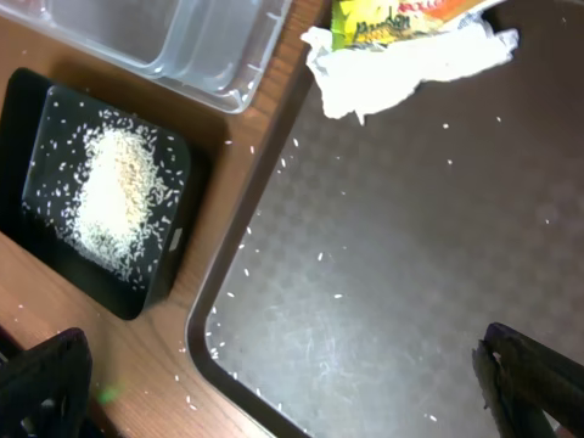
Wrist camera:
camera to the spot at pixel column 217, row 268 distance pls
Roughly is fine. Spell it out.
thirty-seven centimetres

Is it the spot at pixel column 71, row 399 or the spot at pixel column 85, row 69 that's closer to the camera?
the spot at pixel column 71, row 399

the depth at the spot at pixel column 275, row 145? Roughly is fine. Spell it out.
thirty-five centimetres

